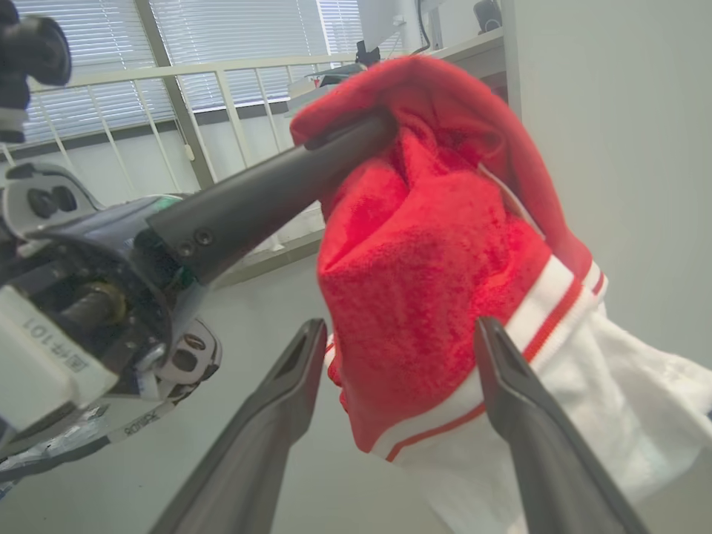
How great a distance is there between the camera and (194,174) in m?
2.359

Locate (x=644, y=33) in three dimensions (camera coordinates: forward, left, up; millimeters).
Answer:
(511, -427, 351)

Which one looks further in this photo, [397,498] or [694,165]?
[397,498]

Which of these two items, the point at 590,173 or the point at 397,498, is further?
the point at 397,498

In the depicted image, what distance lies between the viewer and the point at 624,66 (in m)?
0.545

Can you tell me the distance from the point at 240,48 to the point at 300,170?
105.36 inches

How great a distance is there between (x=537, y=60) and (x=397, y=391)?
75.4cm

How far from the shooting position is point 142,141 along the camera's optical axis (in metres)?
2.242

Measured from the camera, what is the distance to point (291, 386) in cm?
8.1

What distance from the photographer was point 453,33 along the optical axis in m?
1.049

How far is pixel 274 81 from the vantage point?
2.471 meters

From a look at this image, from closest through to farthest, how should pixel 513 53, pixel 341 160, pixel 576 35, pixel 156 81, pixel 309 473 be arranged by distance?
1. pixel 341 160
2. pixel 576 35
3. pixel 513 53
4. pixel 309 473
5. pixel 156 81

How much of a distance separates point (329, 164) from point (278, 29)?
9.146 feet

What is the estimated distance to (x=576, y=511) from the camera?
0.053 m

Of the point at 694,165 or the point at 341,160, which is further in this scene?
the point at 694,165

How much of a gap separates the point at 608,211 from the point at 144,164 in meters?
2.378

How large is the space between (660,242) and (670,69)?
10.47 inches

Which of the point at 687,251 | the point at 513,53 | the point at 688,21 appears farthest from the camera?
the point at 513,53

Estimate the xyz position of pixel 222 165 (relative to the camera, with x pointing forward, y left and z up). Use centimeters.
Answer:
(238.7, 80.8, 61.5)

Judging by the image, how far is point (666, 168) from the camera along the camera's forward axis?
1.755ft

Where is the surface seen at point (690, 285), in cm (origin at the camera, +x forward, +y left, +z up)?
(54.8, -56.4, -2.9)

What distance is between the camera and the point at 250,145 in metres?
2.443

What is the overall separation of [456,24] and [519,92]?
472 mm
